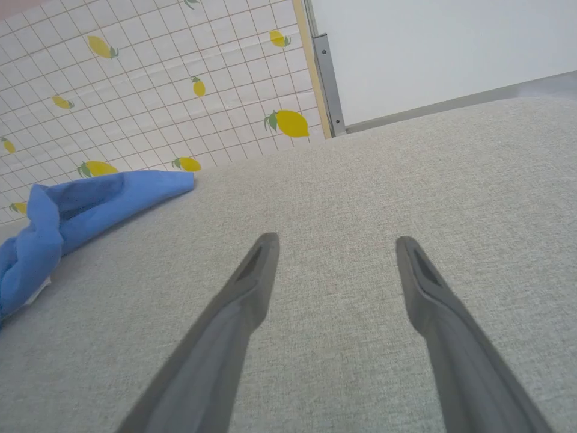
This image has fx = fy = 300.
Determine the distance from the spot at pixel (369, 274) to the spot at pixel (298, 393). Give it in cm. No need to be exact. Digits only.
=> 8
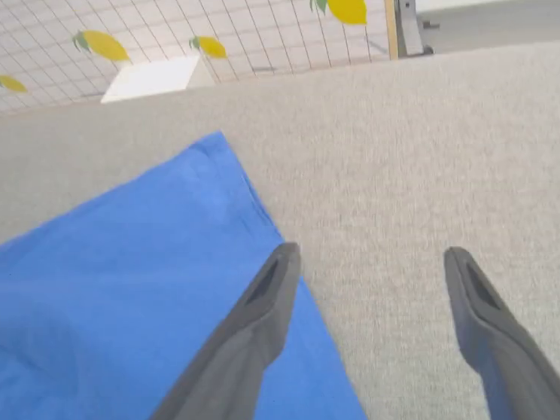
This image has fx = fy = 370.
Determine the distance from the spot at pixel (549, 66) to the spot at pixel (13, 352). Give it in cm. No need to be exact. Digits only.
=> 49
